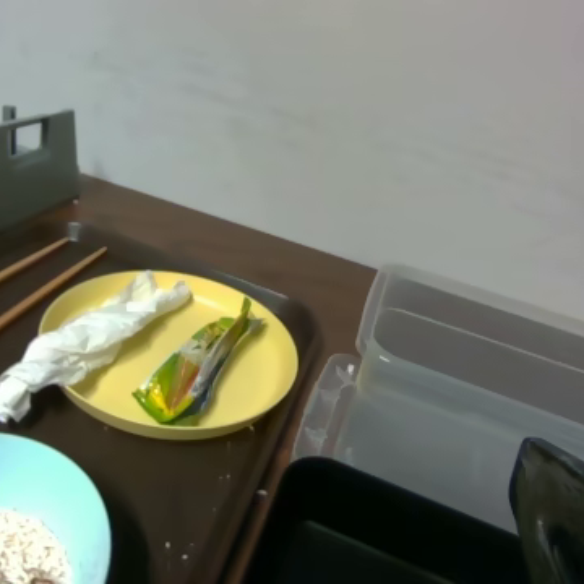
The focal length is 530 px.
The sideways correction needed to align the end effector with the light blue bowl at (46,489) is 9.4 centimetres left.
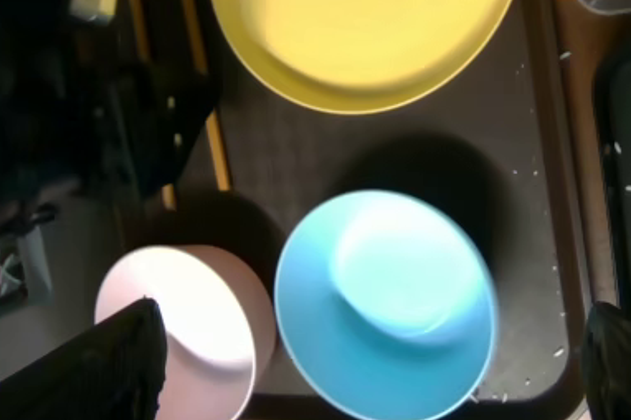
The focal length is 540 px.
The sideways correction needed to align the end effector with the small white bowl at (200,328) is 11.6 centimetres left.
